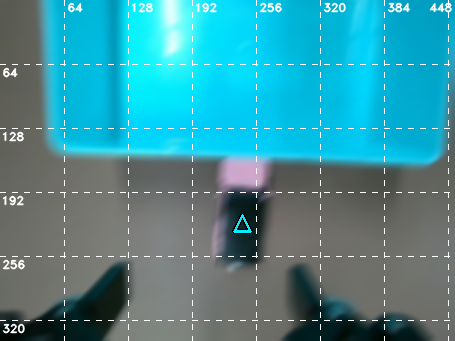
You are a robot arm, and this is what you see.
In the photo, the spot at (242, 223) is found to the right of the gripper.
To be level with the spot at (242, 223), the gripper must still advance 14.6 cm.
